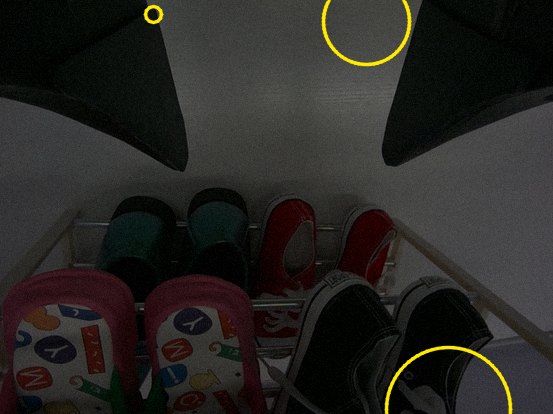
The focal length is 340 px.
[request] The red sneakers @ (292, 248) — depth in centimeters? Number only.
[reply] 39.6
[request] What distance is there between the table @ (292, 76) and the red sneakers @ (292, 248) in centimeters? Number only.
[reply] 20.7
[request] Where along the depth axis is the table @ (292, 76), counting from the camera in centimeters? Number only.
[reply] 41.2
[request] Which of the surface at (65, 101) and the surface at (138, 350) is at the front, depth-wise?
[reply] surface at (65, 101)
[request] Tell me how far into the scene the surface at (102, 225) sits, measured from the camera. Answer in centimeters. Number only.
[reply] 42.1
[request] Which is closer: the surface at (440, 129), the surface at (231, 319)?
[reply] surface at (440, 129)
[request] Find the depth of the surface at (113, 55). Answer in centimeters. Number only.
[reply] 8.1
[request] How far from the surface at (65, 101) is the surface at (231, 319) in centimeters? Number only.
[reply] 20.2
